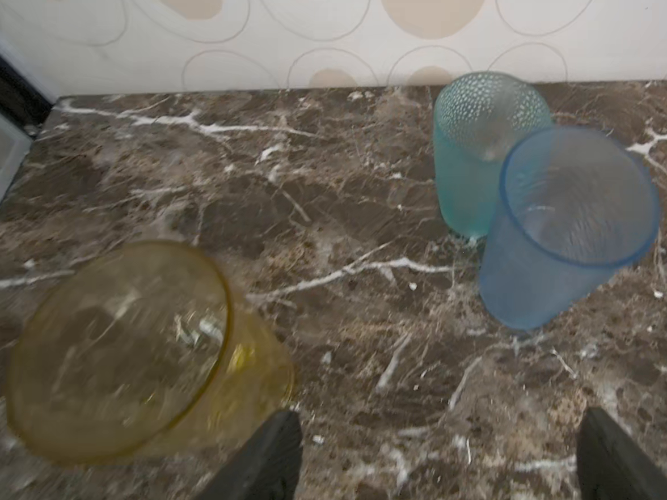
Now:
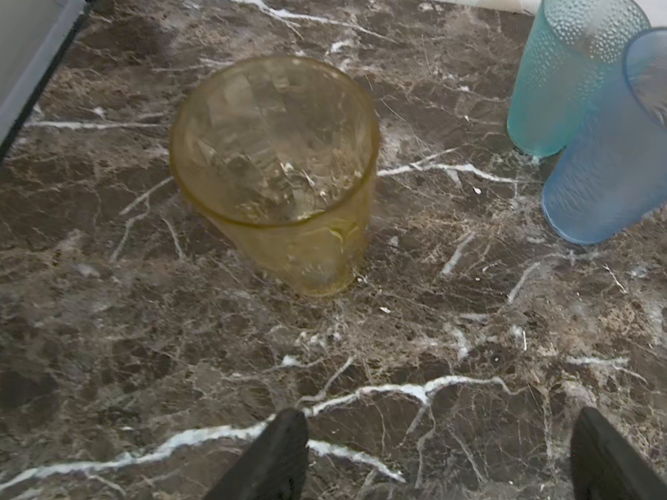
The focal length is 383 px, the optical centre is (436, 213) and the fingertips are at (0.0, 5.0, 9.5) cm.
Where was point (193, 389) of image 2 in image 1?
out of view
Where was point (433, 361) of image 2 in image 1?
[370, 492]
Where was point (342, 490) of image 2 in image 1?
out of view
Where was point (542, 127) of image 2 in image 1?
[469, 214]
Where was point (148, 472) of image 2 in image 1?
out of view
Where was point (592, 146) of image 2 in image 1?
[496, 251]
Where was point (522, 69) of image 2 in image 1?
[436, 164]
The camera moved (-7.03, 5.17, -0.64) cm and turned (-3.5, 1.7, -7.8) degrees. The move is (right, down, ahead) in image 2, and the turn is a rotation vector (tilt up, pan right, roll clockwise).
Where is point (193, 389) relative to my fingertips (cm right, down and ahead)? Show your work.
Same point in image 1: out of view, so can't triangulate
Estimated depth ≈ 23.9 cm
Right of the camera ≈ -15.2 cm
Down from the camera ≈ 10.3 cm
Offset = (right, down, depth) - fingertips = (-15.2, 10.3, 23.9) - (0.0, 5.0, 9.5) = (-15.2, 5.3, 14.4) cm
Would closing now pinch that exact spot? no
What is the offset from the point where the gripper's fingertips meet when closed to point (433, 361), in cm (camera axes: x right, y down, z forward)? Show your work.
Same point in image 1: (370, 492)
Lens distortion: small
Corrected for the turn = (370, 492) rotated by (3.5, -1.7, 7.8) degrees = (327, 448)
Disparity in x = 327 - 433 = -106 px
Pixels from centre = 327 - 436 = -109 px
Depth = (focal length · move right - pixels from centre · move ahead) / disparity = (383 · (-7.03) - (-109) · (-0.64)) / (-106) = (-2692.49 - 69.76) / (-106) = -2762.25 / (-106) = 26.1 cm
Right of the camera ≈ -0.2 cm
Down from the camera ≈ 9.4 cm
Offset = (right, down, depth) - fingertips = (-0.2, 9.4, 26.1) - (0.0, 5.0, 9.5) = (-0.2, 4.4, 16.6) cm
Would closing now pinch that exact spot? no
